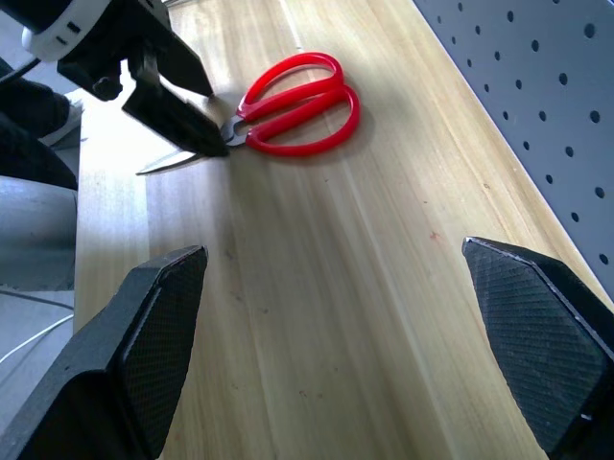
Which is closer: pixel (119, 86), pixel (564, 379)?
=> Pixel (564, 379)
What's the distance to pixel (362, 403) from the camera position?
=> About 7.1 inches
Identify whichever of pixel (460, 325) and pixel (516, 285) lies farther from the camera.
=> Pixel (460, 325)
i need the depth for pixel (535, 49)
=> About 7.6 inches
